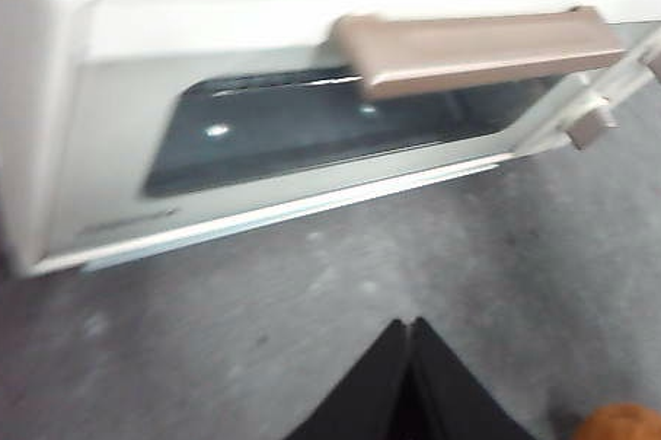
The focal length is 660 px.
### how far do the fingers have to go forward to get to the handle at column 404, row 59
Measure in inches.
About 4.3 in

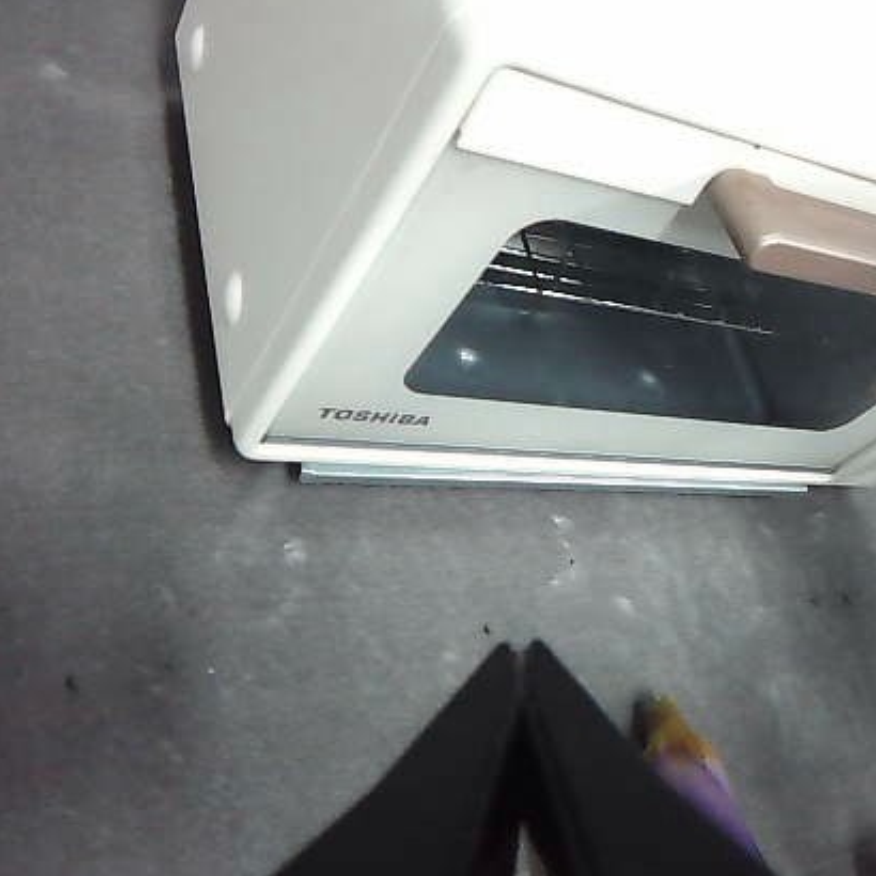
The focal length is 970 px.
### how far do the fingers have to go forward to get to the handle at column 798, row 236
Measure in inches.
About 5.8 in

